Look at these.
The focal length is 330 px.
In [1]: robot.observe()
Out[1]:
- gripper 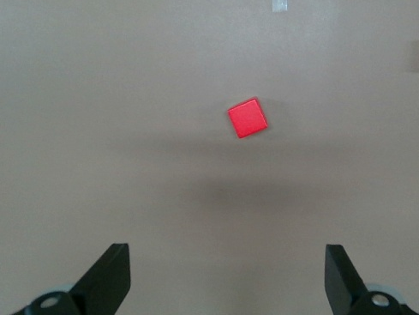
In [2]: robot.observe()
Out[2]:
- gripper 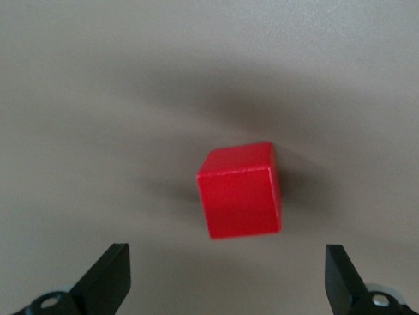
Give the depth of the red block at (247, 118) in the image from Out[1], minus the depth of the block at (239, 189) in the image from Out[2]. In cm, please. 30.9
